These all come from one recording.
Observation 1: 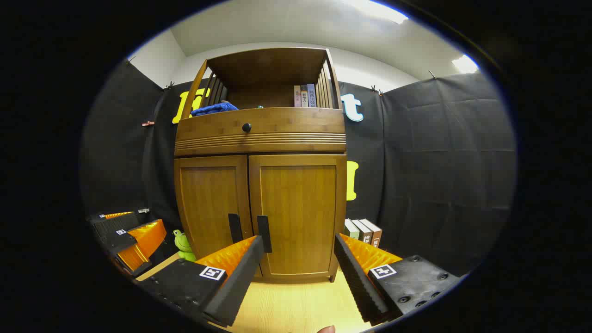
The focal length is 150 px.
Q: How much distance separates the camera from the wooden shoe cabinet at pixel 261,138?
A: 0.401 metres.
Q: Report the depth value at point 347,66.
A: 1.035 metres.
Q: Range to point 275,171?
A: 0.402 metres.
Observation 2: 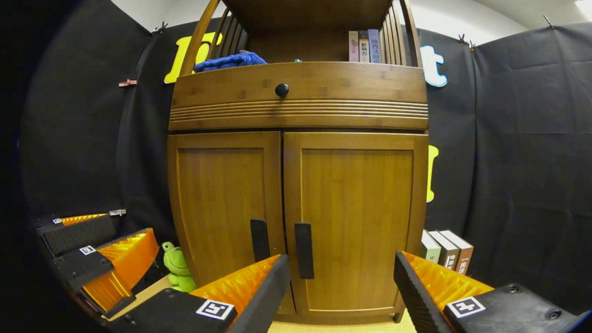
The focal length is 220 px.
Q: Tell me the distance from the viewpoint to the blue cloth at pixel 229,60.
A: 0.476 metres.
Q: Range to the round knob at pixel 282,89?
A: 0.387 metres.
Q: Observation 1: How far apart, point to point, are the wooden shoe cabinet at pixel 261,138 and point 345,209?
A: 0.336 metres.
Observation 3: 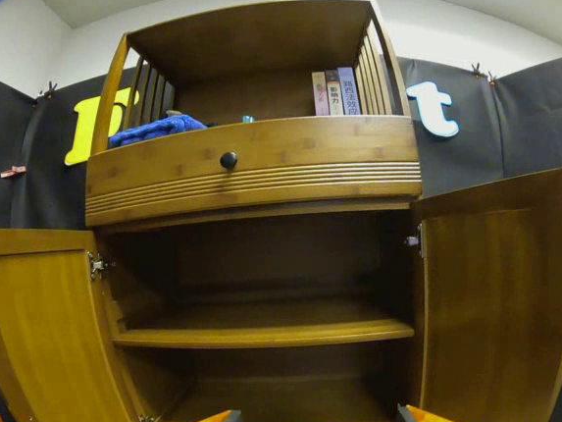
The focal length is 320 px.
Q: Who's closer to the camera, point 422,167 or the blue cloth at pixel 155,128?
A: The blue cloth at pixel 155,128.
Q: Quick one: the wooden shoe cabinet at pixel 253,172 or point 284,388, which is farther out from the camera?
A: Point 284,388.
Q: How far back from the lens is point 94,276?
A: 0.454 metres.
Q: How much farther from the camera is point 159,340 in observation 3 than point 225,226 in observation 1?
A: 0.075 metres.
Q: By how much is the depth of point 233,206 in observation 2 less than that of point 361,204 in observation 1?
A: 0.609 metres.
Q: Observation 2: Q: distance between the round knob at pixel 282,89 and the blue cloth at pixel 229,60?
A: 0.221 metres.
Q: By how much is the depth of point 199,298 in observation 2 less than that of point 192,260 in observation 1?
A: 0.344 metres.
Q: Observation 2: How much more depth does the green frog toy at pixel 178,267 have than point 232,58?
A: 0.085 metres.
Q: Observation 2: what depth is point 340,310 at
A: 0.417 metres.
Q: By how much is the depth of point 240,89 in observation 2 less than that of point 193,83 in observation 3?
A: 0.458 metres.
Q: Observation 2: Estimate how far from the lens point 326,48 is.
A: 0.770 metres.
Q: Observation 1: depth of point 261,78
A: 0.703 metres.
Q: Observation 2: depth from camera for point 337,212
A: 0.397 metres.
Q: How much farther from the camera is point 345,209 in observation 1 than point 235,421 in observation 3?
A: 0.284 metres.
